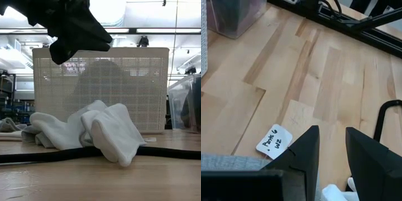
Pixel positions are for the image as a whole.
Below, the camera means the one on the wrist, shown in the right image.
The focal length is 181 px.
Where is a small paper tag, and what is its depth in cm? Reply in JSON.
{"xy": [273, 139], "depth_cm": 26.8}
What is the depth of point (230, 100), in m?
0.284
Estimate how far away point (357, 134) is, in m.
0.093
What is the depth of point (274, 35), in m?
0.416
